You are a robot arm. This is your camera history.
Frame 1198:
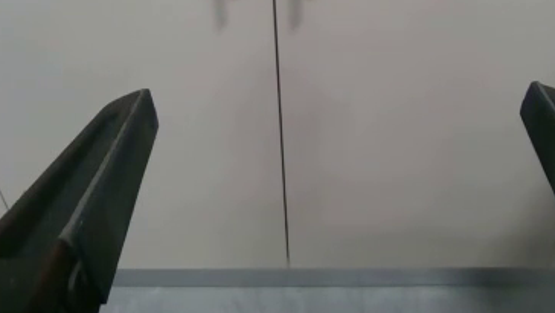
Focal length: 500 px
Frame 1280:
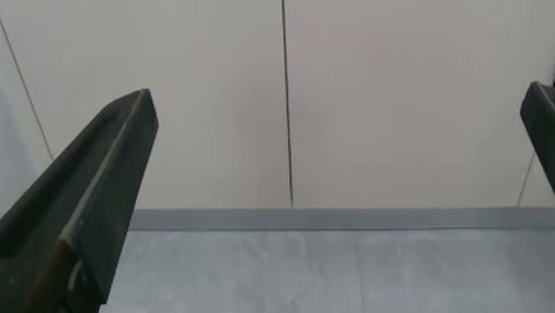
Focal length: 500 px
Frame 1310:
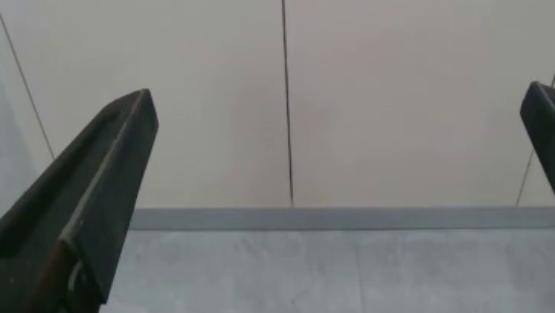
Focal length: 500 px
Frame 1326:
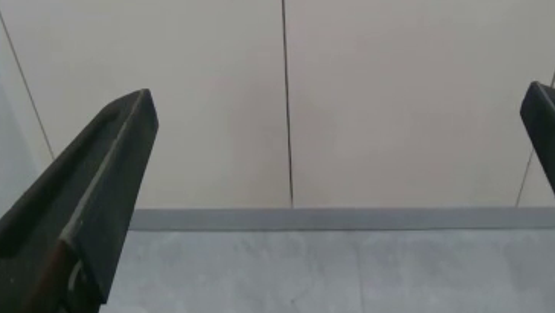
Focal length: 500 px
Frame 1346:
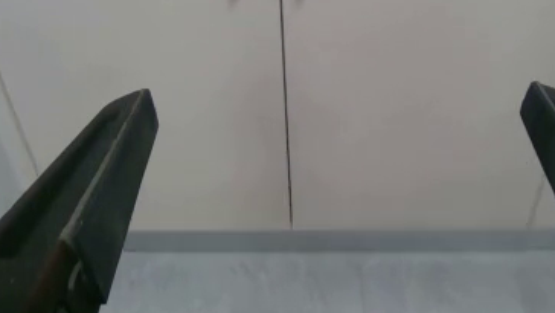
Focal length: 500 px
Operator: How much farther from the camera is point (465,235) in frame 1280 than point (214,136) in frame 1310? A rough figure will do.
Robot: 16 cm
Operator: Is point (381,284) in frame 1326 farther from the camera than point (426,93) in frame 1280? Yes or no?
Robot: yes
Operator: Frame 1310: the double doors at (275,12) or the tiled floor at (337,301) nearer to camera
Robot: the double doors
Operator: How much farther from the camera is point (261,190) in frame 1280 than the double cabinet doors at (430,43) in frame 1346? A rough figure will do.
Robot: 24 cm
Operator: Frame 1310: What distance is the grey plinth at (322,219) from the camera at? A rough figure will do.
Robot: approx. 97 cm
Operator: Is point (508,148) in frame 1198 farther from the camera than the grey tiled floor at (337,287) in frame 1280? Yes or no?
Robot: no
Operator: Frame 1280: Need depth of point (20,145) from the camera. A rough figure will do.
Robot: approx. 80 cm
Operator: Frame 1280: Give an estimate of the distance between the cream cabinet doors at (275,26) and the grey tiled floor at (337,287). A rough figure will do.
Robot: approx. 48 cm
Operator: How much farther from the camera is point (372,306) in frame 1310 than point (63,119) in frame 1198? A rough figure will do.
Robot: 24 cm
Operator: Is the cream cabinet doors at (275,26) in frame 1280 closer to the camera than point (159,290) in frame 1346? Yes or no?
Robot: yes
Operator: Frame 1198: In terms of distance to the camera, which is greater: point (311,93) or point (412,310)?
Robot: point (412,310)
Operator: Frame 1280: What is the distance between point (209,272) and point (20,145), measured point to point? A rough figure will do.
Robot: approx. 38 cm
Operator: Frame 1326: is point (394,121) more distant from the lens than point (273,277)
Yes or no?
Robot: no
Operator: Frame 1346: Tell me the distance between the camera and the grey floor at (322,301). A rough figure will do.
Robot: approx. 87 cm
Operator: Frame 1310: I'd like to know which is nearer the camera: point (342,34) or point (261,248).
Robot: point (342,34)
